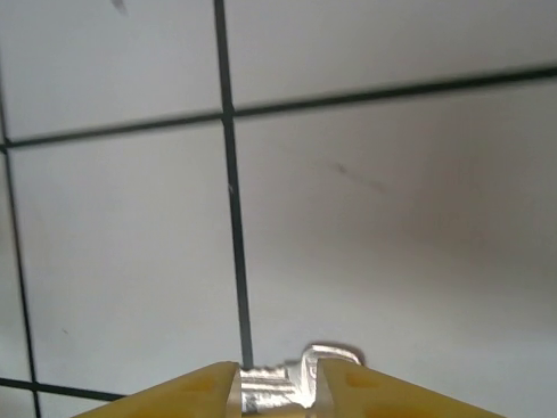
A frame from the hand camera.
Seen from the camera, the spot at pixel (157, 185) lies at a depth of 15 cm.
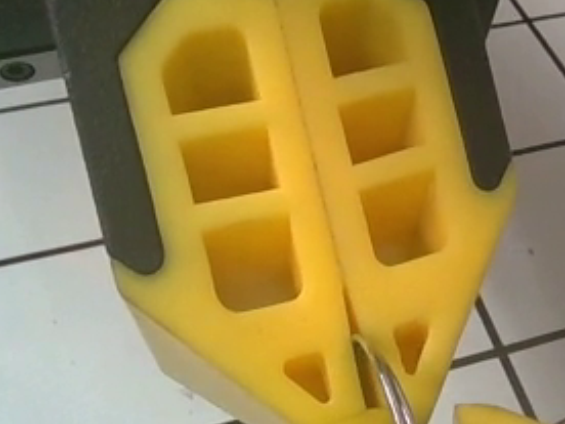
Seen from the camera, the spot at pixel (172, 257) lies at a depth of 10 cm.
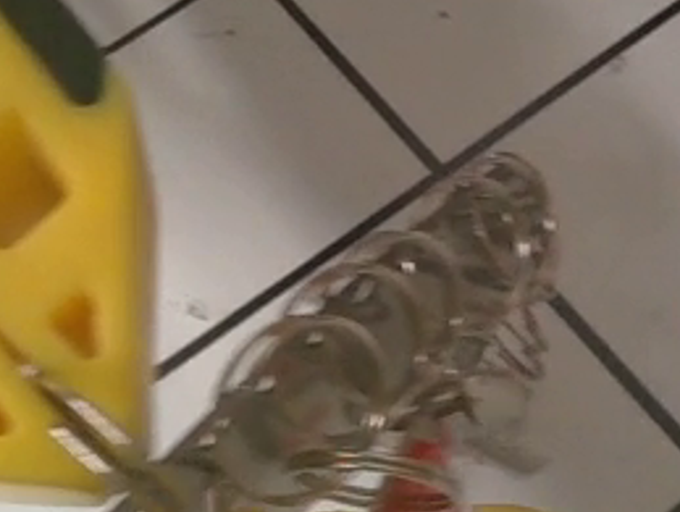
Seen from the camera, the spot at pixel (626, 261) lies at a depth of 24 cm.
